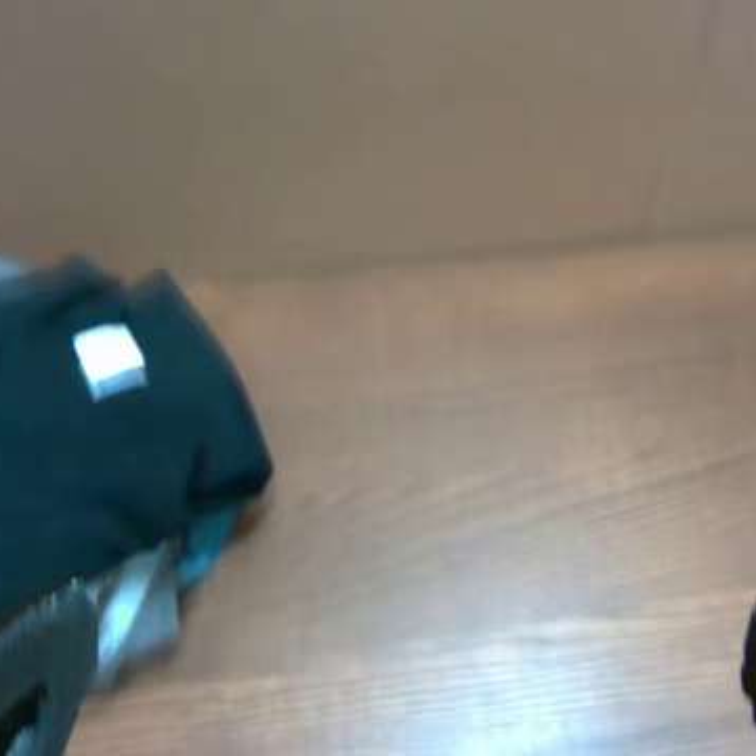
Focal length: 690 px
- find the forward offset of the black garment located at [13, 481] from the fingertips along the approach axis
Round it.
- roughly 23 centimetres
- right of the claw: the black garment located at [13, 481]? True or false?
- false
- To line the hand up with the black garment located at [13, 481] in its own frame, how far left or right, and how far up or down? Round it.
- left: 22 centimetres, then down: 13 centimetres
